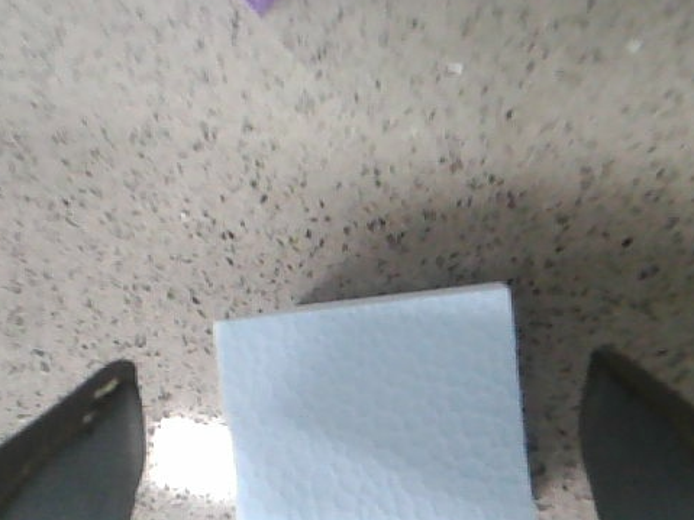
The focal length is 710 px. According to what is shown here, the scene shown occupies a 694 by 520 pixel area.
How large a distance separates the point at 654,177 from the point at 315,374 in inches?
4.23

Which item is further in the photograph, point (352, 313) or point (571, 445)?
point (571, 445)

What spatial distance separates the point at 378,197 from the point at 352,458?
8.2 cm

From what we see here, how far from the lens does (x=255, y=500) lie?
143 millimetres

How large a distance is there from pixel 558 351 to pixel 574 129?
6.0cm

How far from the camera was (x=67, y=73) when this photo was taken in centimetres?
21.8

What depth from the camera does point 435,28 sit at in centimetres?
19.7

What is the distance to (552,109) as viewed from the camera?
19.1cm

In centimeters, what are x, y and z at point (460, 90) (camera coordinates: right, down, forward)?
(3.1, -4.7, 19.6)

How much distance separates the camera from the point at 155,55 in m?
0.212

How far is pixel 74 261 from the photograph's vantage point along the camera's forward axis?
217 millimetres

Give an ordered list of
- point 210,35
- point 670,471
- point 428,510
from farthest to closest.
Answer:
1. point 210,35
2. point 428,510
3. point 670,471

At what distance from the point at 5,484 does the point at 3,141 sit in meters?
0.173

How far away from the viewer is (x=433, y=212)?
197mm

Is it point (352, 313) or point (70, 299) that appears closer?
point (352, 313)

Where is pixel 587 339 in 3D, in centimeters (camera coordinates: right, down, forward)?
(6.4, 2.1, 18.9)

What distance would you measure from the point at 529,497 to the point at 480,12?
5.02 inches

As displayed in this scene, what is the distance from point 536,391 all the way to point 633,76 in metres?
0.088

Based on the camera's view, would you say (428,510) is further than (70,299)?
No

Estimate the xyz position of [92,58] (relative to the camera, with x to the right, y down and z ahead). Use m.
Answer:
(-0.077, -0.061, 0.216)

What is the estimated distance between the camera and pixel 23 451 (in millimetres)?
81

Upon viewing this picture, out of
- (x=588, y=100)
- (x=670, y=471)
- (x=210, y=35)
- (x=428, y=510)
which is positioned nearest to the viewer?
(x=670, y=471)

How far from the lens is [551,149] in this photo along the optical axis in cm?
19.1
